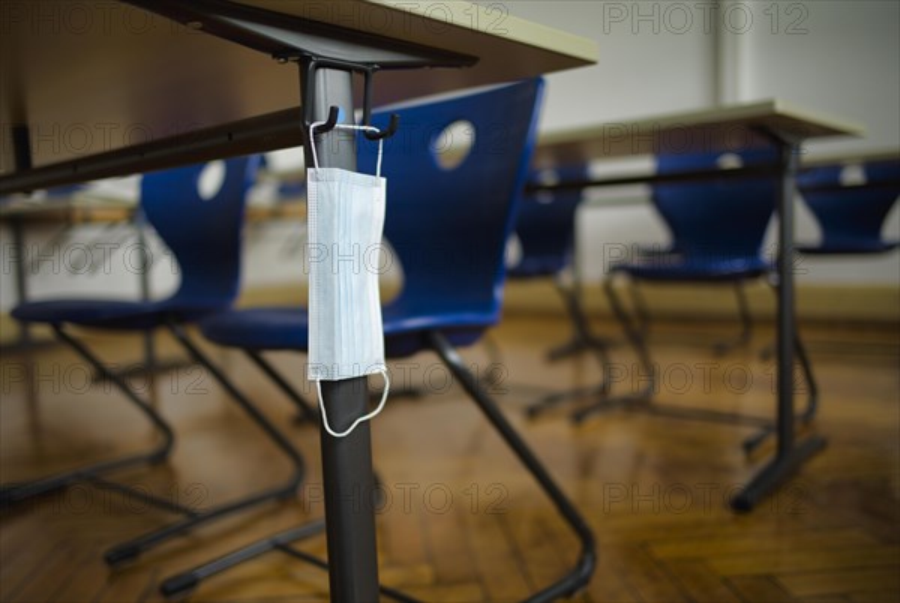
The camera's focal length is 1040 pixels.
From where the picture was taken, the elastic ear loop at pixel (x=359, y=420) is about 0.922m away.
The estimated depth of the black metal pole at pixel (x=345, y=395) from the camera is 0.913m.
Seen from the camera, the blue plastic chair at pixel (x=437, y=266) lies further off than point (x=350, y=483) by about 0.592m.
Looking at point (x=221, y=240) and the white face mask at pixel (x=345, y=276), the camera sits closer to the white face mask at pixel (x=345, y=276).
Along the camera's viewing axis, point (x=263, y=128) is 0.978m out.
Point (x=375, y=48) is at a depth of 0.935m.
